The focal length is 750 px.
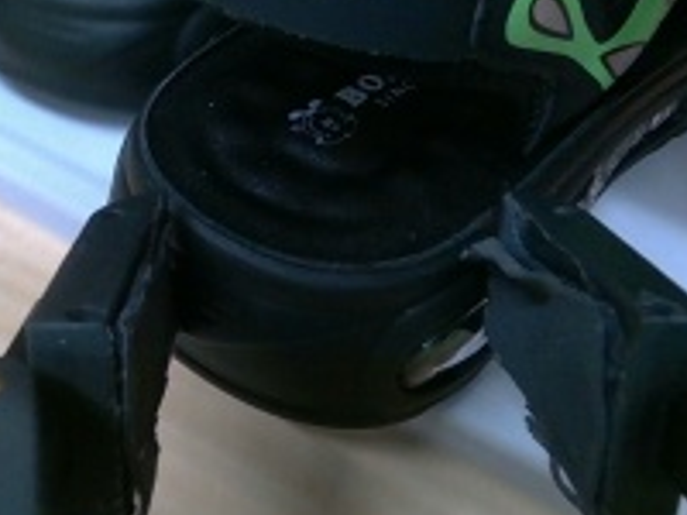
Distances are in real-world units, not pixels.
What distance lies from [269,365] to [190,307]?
1.3 centimetres

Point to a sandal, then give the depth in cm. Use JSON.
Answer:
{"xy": [403, 128], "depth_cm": 10.9}

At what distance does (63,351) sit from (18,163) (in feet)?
0.331

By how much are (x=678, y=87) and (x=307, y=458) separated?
89mm

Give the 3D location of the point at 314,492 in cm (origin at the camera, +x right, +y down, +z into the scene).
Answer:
(-0.5, 4.0, 13.1)

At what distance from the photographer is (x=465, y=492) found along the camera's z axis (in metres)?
0.133

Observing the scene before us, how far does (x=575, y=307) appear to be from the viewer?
7.9 cm

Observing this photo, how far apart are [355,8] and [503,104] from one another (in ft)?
0.140

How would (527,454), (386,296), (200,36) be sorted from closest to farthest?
(386,296)
(527,454)
(200,36)

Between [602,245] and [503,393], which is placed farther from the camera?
[503,393]

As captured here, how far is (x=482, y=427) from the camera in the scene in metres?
0.129

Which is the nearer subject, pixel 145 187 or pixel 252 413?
pixel 145 187

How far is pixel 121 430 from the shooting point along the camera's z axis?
0.235 feet

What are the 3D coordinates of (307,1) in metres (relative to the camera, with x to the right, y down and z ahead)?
(-0.004, -0.027, 0.078)

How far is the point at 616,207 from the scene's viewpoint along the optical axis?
0.512 ft

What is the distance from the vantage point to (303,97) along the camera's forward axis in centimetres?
11.5

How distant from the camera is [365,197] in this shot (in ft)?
0.319

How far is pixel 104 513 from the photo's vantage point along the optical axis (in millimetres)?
75
